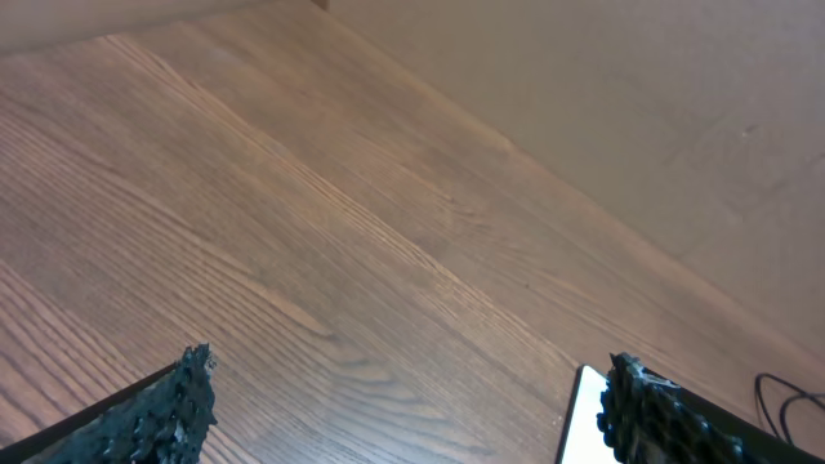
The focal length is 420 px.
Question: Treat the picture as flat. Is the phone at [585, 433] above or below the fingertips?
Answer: below

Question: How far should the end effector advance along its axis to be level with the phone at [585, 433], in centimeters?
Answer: roughly 23.1cm

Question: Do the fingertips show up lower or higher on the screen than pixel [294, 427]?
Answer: higher

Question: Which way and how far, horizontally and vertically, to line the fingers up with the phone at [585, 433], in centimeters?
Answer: 18.2cm right, 31.2cm down

